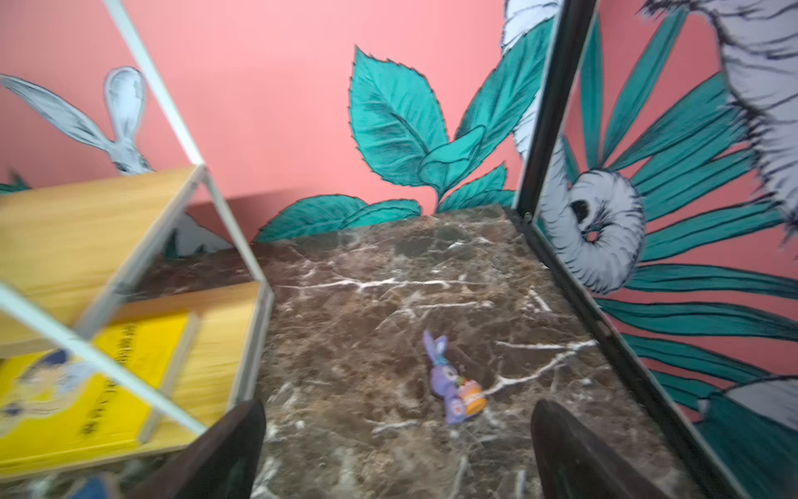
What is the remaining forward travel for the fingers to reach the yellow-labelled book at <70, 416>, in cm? Approx. 12.1cm
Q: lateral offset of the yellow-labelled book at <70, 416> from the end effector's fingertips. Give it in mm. 333mm to the left
